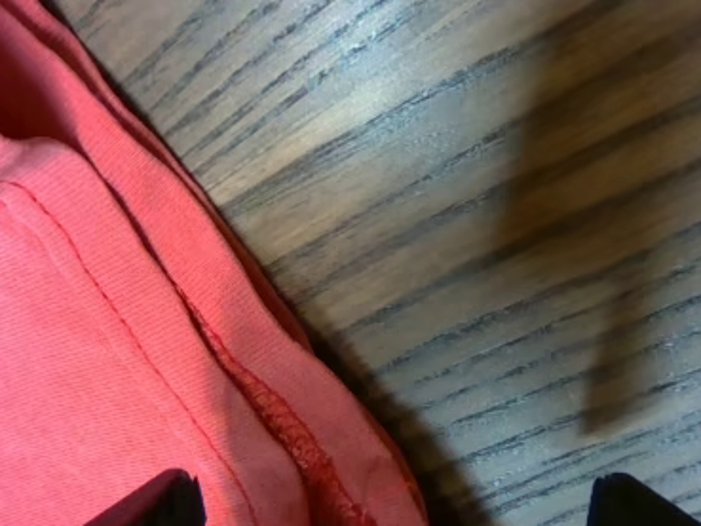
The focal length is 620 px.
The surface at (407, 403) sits 0.109 metres from the camera.
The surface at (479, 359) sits 0.102 metres from the camera.
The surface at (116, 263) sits 0.107 metres from the camera.
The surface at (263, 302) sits 0.105 metres from the camera.
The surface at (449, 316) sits 0.101 metres from the camera.
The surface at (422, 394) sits 0.107 metres from the camera.
